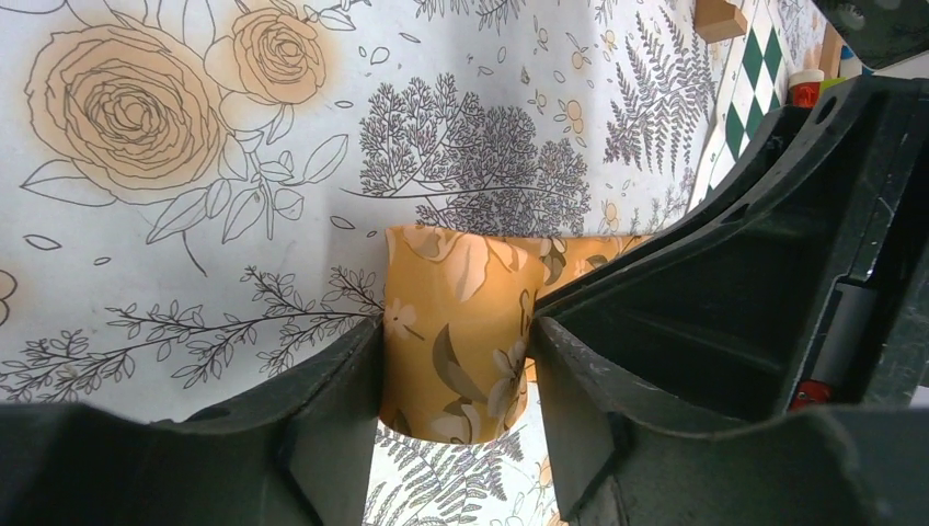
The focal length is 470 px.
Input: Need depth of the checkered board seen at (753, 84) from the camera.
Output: 15.1 inches
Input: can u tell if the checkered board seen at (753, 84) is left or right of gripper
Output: right
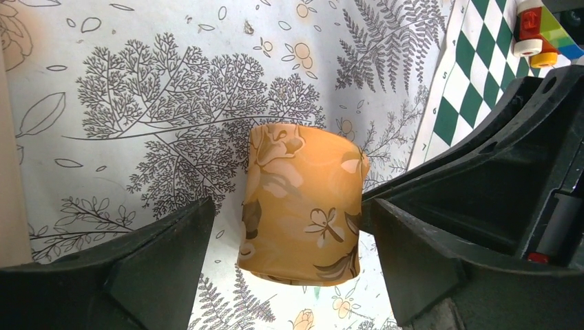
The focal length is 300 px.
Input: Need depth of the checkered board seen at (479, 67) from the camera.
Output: 12.5 inches
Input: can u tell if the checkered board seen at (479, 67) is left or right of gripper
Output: right
